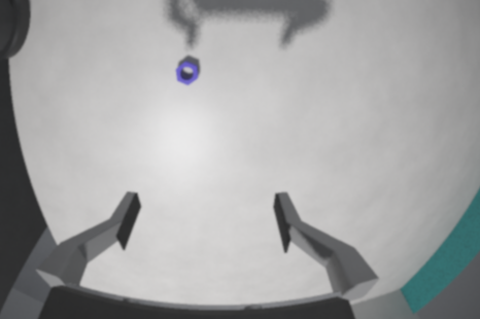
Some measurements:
What distance lies between the nut and the tips of the gripper? In millimetres, please.
129 millimetres
What's the distance from the claw tips to point x=101, y=99? In millimetres, please.
173 millimetres
left/right + up/down from the gripper's centerline to point x=352, y=201
In millimetres, please.
right by 198 millimetres, then down by 136 millimetres
Where's point x=139, y=77 relative to you, gripper frame, all three ways? In millimetres, please.
left by 72 millimetres, then up by 41 millimetres, then forward by 126 millimetres
How far does the arm still need to advance before the fingertips are even with point x=352, y=201? In millimetres, please.
136 millimetres
